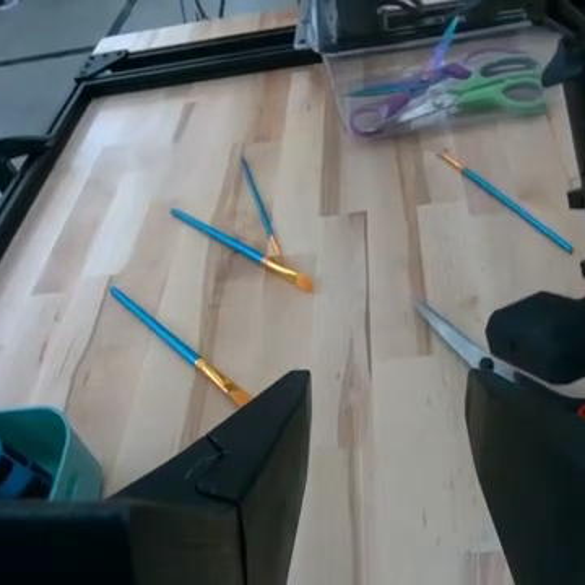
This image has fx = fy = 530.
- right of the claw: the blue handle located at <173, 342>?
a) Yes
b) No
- b
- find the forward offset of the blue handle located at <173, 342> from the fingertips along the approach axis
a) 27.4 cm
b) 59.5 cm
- a
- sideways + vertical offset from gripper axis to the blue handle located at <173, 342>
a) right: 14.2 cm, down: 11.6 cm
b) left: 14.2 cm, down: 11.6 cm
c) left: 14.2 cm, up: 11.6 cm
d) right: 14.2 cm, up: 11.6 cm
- b
